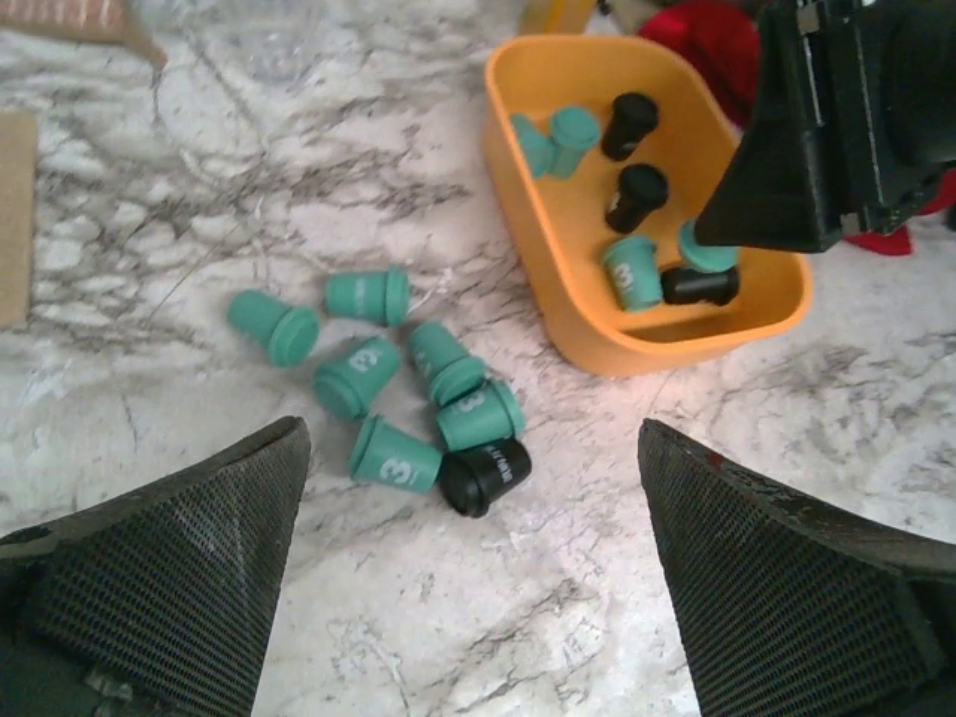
Relative to the end effector, the orange storage basket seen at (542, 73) falls on the right.
The black cup-shaped capsule seen at (480, 474) sits 14.7cm from the gripper's fingertips.
To be level with the orange storage basket, the gripper must still advance 34.1cm.
